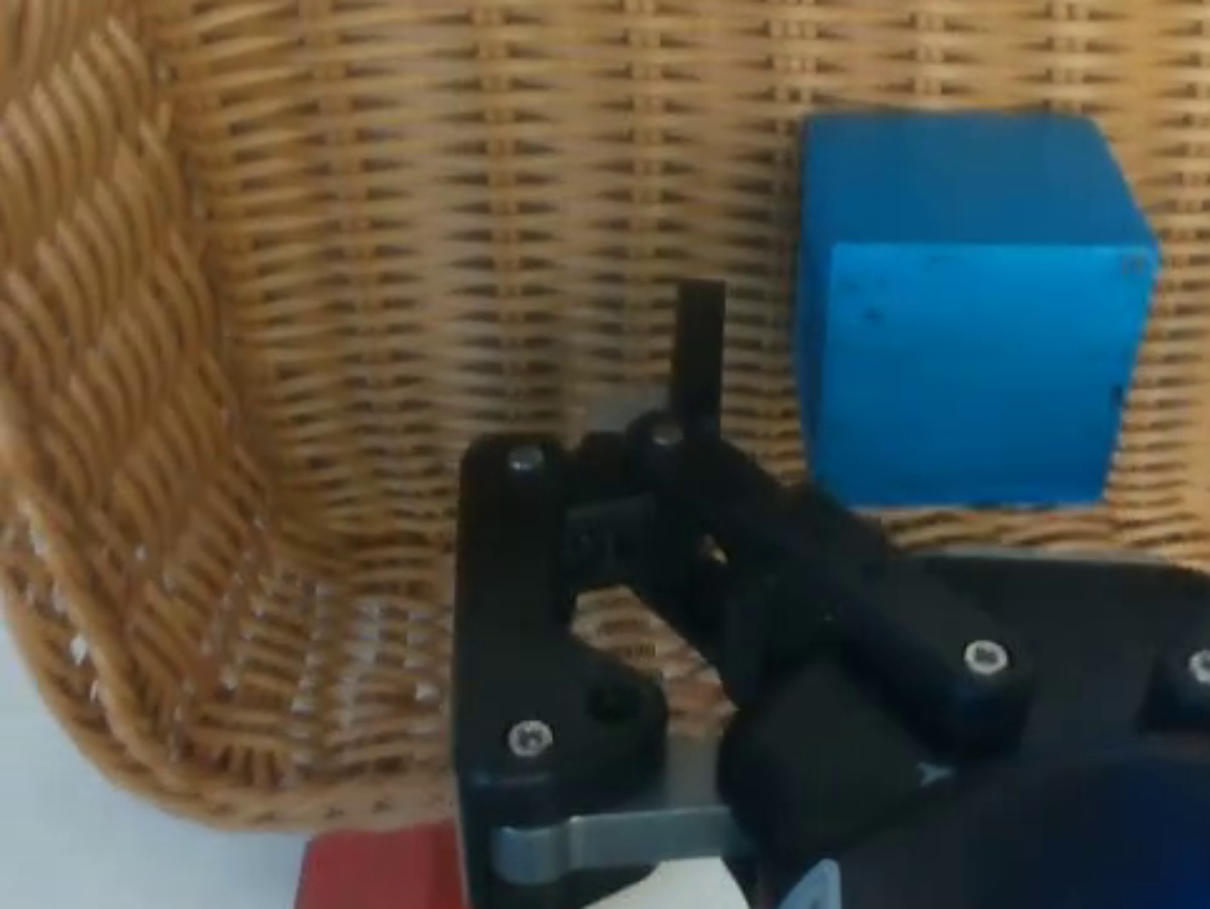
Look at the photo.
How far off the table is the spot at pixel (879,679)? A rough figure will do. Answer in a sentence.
Its height is 16 cm.
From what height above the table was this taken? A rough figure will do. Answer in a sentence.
It's 27 cm up.
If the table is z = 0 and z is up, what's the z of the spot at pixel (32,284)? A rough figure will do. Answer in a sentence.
Its height is 5 cm.
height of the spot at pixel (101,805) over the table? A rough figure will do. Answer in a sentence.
It's 0 cm up.
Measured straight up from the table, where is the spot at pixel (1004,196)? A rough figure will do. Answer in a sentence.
Its height is 4 cm.
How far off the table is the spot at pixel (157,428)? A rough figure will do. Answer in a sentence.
It's 3 cm up.
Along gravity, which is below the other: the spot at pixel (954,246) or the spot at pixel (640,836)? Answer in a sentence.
It's the spot at pixel (954,246).
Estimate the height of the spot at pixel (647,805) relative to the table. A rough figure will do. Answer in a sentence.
It's 17 cm up.
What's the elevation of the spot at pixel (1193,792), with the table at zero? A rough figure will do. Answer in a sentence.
It's 19 cm up.
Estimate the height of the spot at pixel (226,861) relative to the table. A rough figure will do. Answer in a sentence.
Its height is 0 cm.
